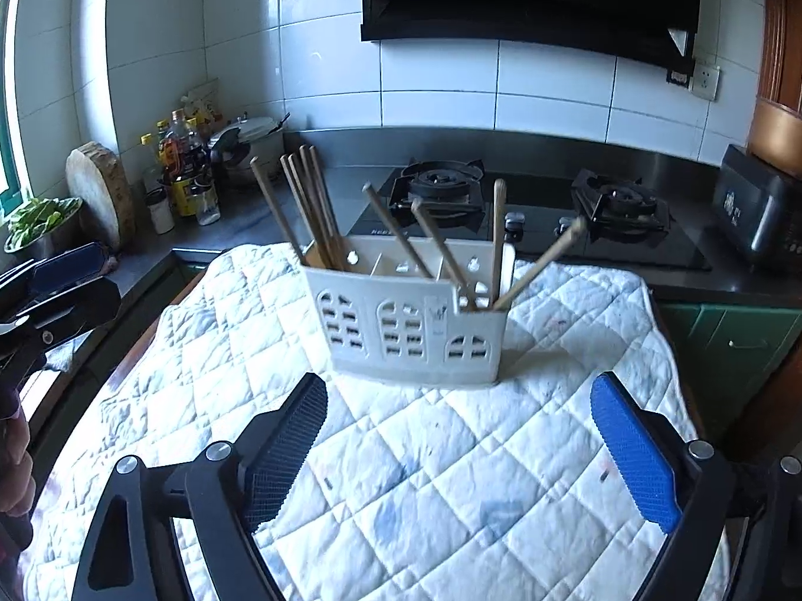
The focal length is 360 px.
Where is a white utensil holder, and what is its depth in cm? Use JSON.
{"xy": [390, 323], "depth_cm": 33.1}
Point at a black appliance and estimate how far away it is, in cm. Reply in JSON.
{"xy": [750, 187], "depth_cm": 59.7}
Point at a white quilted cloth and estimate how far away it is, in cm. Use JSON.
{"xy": [462, 515], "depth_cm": 26.2}
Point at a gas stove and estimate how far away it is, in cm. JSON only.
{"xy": [632, 227], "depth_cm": 74.1}
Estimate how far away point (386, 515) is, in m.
0.257
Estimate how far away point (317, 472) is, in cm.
28.6
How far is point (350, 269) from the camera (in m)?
0.368
